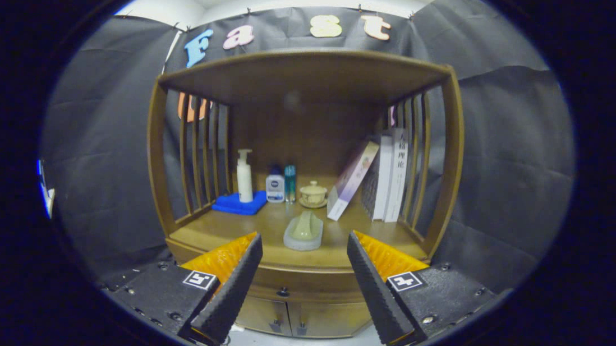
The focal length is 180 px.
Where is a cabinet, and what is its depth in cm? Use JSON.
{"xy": [279, 138], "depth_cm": 58.1}
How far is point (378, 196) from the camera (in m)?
0.427
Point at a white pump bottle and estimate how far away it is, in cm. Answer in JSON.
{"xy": [244, 174], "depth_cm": 52.9}
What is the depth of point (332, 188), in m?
0.596
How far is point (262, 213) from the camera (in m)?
0.487
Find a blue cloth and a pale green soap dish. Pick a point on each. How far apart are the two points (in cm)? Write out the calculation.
Blue cloth: pixel (239, 207), depth ≈ 48.0 cm
Pale green soap dish: pixel (303, 230), depth ≈ 32.8 cm
Difference in the image plane ≈ 18.3 cm
Depth difference = 48.0 - 32.8 = 15.2 cm
Distance = sqrt(difference in the image plane^2 + depth difference^2) = sqrt(18.3^2 + 15.2^2) = 23.8 cm
